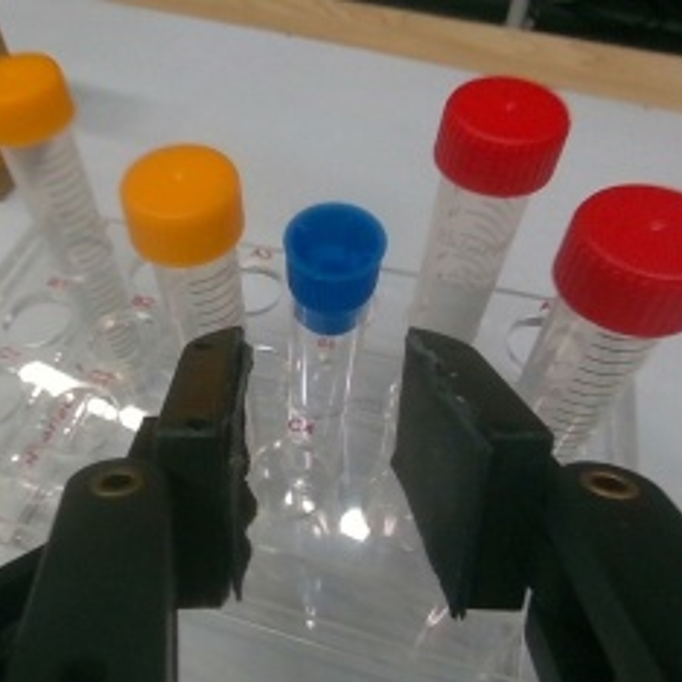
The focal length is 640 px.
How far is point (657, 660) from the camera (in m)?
0.048
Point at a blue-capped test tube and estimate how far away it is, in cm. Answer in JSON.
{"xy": [333, 237], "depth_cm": 10.2}
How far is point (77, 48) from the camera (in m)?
0.387
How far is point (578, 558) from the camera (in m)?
0.063
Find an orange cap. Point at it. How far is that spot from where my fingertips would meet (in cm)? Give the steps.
Where the fingertips would meet: pixel (311, 386), depth ≈ 11.2 cm
Orange cap: pixel (182, 182), depth ≈ 10.7 cm
Ahead = object depth - fingertip depth = 10.7 - 11.2 = -0.5 cm
Right of the fingertips ≈ -2.2 cm
Down from the fingertips ≈ -3.5 cm
Straight-line distance = √(ahead² + right² + down²) = √((-0.5)² + (-2.2)² + (-3.5)²) = 4.2 cm
